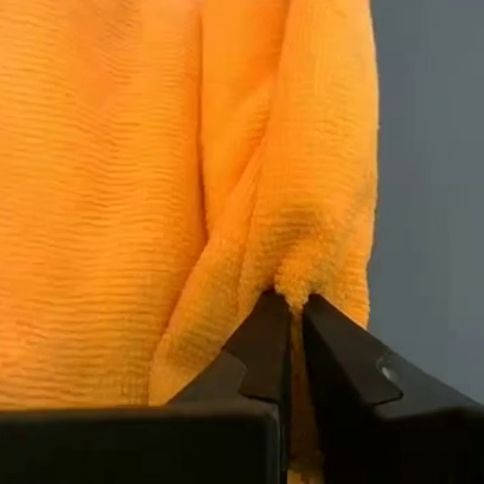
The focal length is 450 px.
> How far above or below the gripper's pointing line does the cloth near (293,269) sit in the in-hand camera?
up: 0.6 inches
